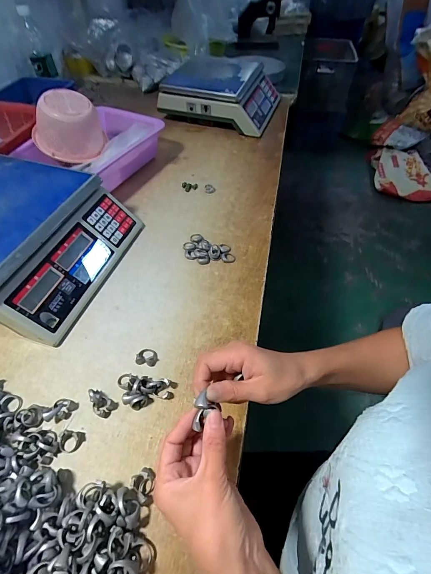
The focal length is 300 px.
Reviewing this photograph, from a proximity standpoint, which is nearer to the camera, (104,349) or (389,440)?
(389,440)

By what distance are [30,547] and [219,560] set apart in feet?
0.66

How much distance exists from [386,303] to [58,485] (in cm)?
139.6

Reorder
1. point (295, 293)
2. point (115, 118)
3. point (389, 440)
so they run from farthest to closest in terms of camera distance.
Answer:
1. point (295, 293)
2. point (115, 118)
3. point (389, 440)

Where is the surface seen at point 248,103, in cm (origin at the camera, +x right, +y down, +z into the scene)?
(9.4, -52.3, 86.4)

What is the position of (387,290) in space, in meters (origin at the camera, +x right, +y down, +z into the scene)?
(0.834, 0.019, 1.471)

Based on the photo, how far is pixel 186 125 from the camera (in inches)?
35.50

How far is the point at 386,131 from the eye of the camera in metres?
2.25

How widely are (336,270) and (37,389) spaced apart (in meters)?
1.45

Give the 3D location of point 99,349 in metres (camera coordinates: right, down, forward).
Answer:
(-0.166, 0.090, 0.434)

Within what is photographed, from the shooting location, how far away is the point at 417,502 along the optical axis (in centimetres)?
18.8

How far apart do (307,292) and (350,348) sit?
113.4 cm

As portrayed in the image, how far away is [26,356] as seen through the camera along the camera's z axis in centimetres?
42.7

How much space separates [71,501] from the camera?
306mm

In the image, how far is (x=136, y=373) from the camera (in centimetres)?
41.2

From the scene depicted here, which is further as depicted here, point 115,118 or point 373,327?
point 373,327

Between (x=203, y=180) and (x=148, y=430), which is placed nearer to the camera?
(x=148, y=430)

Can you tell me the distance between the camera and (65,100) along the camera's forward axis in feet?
1.97

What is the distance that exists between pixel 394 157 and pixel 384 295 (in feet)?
4.16

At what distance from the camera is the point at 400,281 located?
152.5 cm

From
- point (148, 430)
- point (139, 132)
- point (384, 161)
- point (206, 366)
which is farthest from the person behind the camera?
point (384, 161)

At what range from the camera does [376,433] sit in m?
0.23

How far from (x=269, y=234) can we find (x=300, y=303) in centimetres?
89.3
